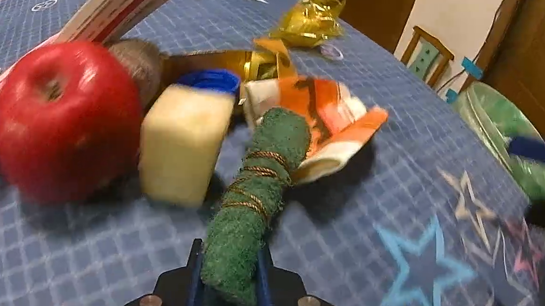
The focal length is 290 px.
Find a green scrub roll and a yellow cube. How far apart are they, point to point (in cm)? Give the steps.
Green scrub roll: at (253, 204), depth ≈ 11.7 cm
Yellow cube: at (183, 146), depth ≈ 11.3 cm
Gap across the image ≈ 3.6 cm
Depth gap = 11.7 - 11.3 = 0.4 cm
Distance = sqrt(gap across the image^2 + depth gap^2) = sqrt(3.6^2 + 0.4^2) = 3.6 cm
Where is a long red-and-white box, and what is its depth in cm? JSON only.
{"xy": [117, 4], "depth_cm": 12.5}
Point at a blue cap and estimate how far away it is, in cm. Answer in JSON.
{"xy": [209, 80], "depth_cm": 17.2}
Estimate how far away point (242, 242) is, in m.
0.11
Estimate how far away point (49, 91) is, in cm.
10.2
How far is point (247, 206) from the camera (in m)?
0.12
